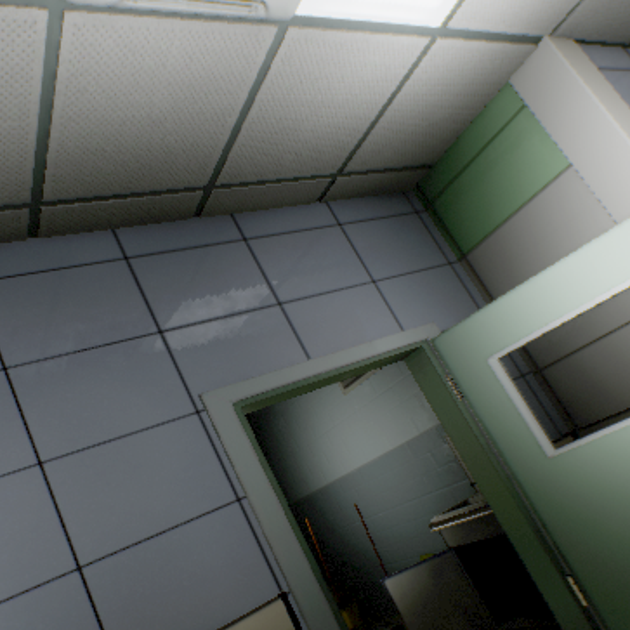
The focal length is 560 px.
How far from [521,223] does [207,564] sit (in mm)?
3088

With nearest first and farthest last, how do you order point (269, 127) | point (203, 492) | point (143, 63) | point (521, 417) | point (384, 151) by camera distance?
point (143, 63) → point (203, 492) → point (269, 127) → point (521, 417) → point (384, 151)

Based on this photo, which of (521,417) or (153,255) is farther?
(521,417)

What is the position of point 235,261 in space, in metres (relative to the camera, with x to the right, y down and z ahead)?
(-0.51, -0.31, 3.43)

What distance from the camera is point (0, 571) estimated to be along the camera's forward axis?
1.93 meters

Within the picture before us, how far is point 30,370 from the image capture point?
2.43 meters

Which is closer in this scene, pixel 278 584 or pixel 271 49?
pixel 278 584

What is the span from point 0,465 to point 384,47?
273 cm

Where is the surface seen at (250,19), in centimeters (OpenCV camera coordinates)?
(-29, -121, 248)

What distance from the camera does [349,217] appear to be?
419 cm

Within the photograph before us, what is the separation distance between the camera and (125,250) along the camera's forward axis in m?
3.07

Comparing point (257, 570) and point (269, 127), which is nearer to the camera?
point (257, 570)

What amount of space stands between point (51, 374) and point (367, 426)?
3.62 meters

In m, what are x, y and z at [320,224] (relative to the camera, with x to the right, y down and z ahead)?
(0.00, -0.60, 4.00)

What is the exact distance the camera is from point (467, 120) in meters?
4.23

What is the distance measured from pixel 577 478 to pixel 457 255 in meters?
1.87

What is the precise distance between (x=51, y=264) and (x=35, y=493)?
1223 millimetres

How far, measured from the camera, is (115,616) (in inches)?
80.8

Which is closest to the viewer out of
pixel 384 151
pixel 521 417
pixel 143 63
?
pixel 143 63

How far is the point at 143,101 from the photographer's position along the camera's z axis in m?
2.49

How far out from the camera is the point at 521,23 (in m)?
3.57

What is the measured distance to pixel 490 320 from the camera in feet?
11.9

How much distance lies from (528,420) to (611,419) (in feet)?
2.40
